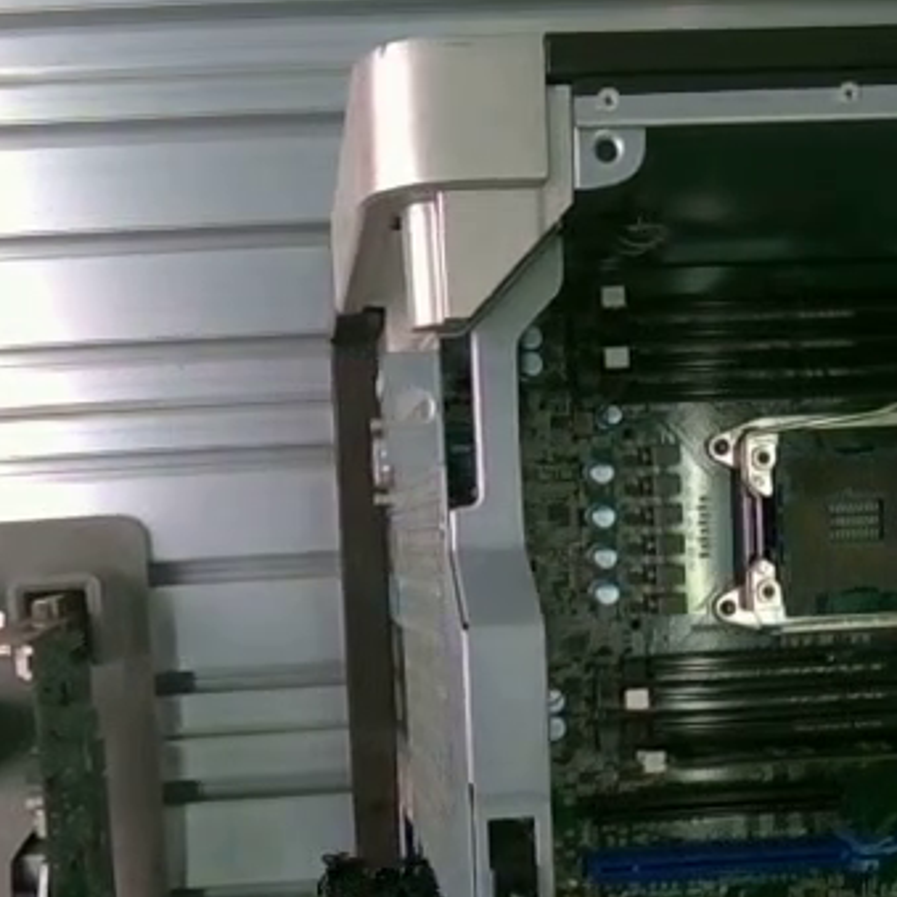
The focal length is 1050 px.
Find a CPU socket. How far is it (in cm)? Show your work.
Position in the image: (848, 498)
Edge pixels: (842, 416), (852, 625)
Size in pixels = sqrt((852 - 842)**2 + (625 - 416)**2) = 209 px
Actual size ~ 7.3 cm
Depth = focal length * actual size / size in pixels = 1050 * 7.3 / 209 = 36.7 cm
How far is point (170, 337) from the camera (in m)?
0.38
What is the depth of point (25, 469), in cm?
37.6
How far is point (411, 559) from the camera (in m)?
0.30
